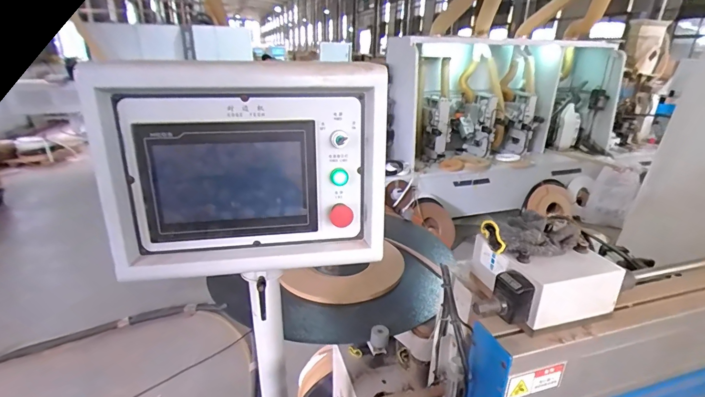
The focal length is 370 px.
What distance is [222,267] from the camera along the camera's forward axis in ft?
2.010

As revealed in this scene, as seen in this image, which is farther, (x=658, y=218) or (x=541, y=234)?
(x=658, y=218)

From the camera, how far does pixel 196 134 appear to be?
557 mm

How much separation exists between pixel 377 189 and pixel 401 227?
79.8 cm

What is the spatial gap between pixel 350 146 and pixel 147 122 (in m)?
0.310

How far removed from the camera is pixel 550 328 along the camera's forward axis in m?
0.536

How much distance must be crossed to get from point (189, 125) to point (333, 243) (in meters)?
0.298

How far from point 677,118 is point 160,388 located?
2.162 meters

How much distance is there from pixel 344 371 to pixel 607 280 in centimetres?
88.9

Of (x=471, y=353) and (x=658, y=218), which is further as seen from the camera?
(x=658, y=218)

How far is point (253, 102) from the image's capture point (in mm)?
584

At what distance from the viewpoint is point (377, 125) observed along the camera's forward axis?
60.0 centimetres

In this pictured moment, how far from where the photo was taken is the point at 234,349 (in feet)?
5.854

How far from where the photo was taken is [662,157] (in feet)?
4.069

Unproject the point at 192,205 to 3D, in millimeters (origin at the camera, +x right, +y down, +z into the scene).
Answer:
(-259, 11, 604)

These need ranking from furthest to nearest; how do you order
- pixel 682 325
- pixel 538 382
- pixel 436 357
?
pixel 436 357
pixel 682 325
pixel 538 382

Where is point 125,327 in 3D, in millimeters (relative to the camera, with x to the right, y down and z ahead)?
(-1133, 645, 1859)

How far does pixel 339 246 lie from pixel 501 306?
0.274m

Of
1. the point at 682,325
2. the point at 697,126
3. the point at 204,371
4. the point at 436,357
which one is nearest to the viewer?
the point at 682,325

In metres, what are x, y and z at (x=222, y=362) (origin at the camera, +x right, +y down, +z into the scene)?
(-0.603, 0.760, 1.725)

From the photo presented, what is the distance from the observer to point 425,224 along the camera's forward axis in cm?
274.7

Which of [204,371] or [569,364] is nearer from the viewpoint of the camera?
[569,364]

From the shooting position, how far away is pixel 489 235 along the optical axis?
0.592 meters
